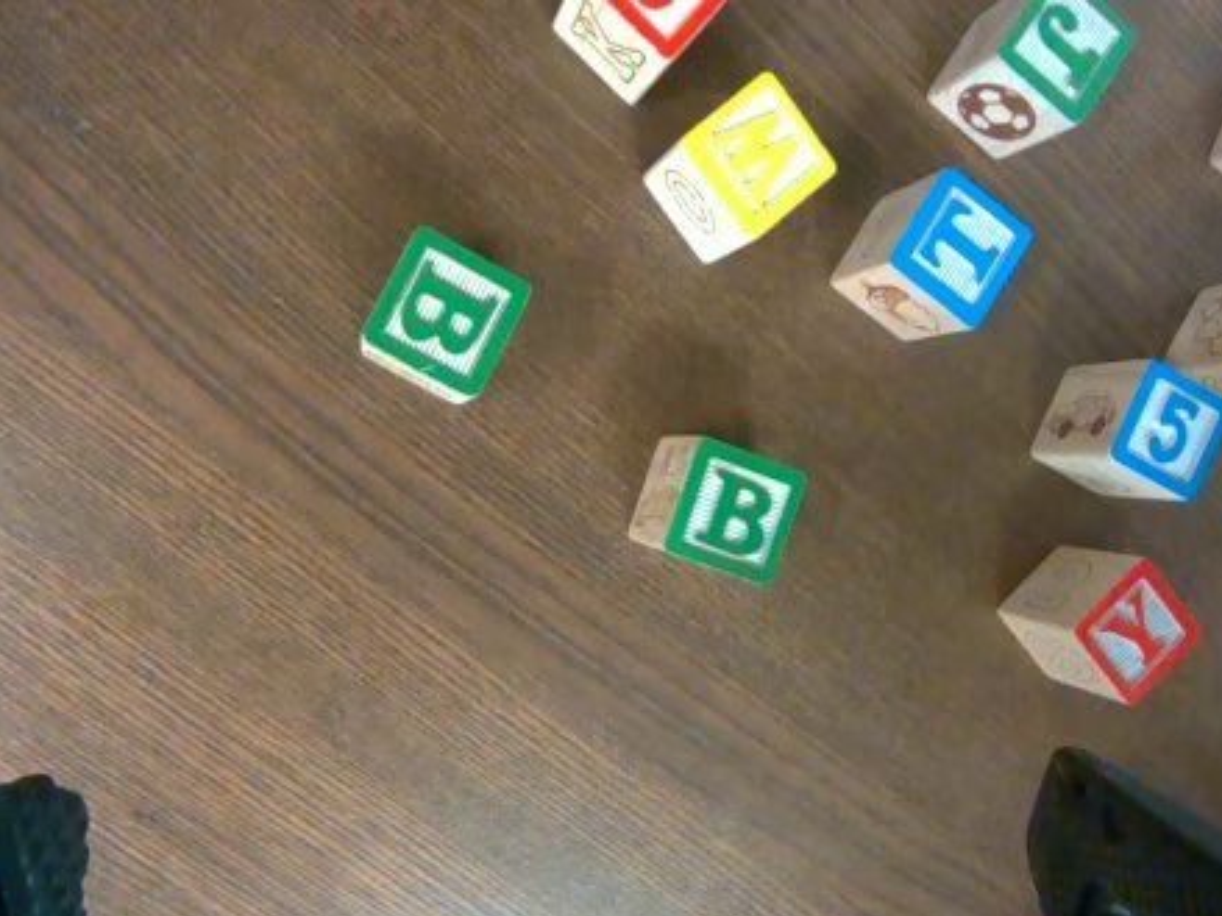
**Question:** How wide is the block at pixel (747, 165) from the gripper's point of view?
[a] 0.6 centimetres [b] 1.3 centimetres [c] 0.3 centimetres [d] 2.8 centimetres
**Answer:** d

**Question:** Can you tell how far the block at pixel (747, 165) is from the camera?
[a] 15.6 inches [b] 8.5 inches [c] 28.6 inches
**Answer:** b

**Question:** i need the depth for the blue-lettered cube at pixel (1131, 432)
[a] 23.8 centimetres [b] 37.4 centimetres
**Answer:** a

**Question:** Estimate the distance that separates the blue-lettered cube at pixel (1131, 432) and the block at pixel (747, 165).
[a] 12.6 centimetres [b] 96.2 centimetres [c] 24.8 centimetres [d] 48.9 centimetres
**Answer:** a

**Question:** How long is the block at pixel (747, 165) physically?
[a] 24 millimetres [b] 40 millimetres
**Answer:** b

